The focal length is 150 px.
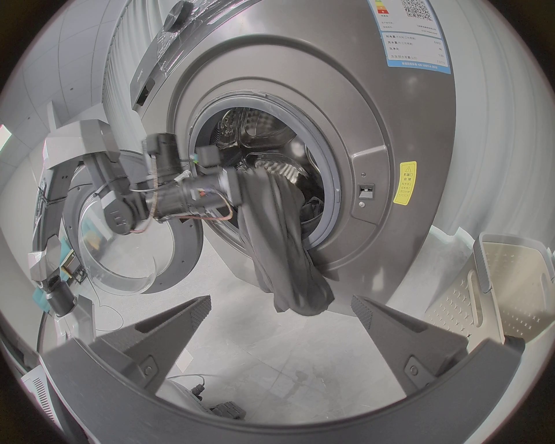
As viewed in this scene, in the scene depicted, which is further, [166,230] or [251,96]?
[166,230]

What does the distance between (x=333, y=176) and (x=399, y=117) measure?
4.05 inches

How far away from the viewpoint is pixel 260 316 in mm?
525

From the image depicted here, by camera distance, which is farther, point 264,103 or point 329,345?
point 329,345

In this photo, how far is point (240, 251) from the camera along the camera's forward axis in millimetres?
449

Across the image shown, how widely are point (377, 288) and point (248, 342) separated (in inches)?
18.60

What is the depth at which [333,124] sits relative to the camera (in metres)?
0.14

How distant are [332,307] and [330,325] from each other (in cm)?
7.3

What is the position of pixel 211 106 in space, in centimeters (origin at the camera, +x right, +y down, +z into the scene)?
(-10.2, -17.7, 18.3)

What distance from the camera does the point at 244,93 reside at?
0.16 metres

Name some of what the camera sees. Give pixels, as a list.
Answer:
- machine [278, 243]

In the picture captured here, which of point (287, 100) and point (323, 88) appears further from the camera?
point (287, 100)

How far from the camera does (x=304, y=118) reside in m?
0.15

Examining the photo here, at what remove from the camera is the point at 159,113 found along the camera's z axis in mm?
227

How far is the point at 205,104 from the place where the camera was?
188 millimetres

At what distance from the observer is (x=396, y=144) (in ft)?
0.40

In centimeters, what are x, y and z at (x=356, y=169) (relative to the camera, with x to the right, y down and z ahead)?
(9.6, -6.4, 16.7)

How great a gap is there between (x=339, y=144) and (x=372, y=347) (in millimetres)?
564
